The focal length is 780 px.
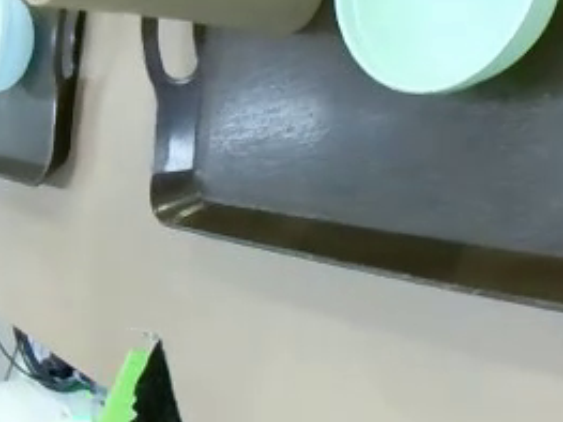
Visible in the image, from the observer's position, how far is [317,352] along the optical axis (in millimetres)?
450

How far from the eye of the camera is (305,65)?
455 mm

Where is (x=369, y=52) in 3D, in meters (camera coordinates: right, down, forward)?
(0.040, -0.073, 0.352)

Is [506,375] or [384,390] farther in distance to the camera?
[384,390]

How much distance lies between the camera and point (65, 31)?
70.4cm

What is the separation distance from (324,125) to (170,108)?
14.7 cm

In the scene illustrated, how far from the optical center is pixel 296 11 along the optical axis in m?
0.439

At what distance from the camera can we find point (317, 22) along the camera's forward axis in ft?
1.469

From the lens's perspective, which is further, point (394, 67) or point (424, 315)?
point (424, 315)

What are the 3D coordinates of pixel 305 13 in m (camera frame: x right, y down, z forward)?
(0.013, -0.115, 0.445)

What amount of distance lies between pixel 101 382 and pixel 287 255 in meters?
0.304

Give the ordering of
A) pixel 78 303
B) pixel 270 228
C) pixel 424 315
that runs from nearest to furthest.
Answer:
pixel 424 315 < pixel 270 228 < pixel 78 303

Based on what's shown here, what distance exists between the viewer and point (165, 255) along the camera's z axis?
22.62 inches

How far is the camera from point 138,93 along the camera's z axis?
0.611 meters

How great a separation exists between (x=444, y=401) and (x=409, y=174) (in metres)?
0.118

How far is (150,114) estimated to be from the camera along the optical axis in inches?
23.33

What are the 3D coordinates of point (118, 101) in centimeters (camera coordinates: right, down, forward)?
(-13.7, -8.9, 63.4)

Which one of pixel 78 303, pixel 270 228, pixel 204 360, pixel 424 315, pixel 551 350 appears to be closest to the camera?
pixel 551 350

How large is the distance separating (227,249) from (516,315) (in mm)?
223

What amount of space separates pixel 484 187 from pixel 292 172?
138mm

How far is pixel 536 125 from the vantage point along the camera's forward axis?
338 millimetres

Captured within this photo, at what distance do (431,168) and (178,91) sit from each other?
225 mm
